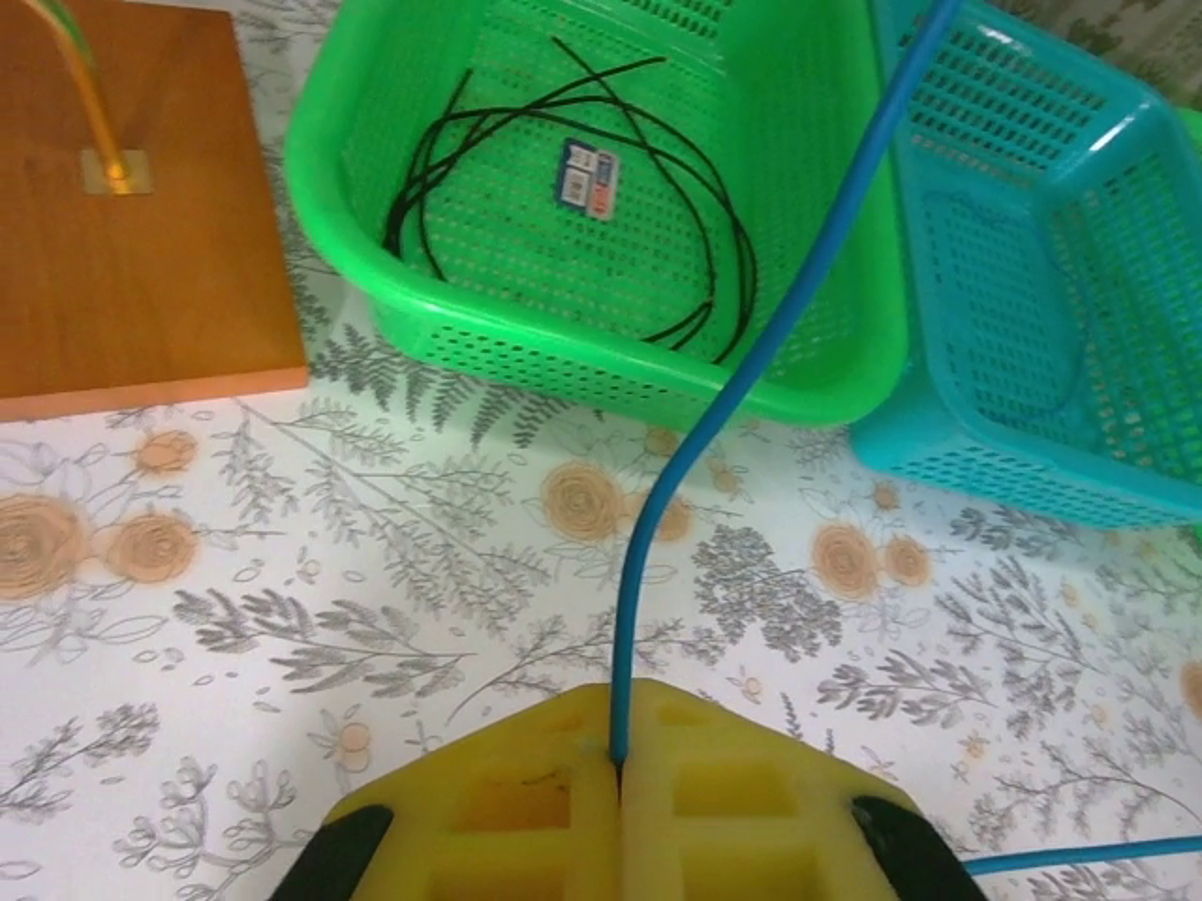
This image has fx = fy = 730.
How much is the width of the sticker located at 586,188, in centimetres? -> About 3.4 cm.
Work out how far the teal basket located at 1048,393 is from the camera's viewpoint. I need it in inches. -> About 19.7 in from the camera.
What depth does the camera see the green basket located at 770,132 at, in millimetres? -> 467 mm or so.
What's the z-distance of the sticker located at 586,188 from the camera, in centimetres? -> Estimated at 42.1 cm.
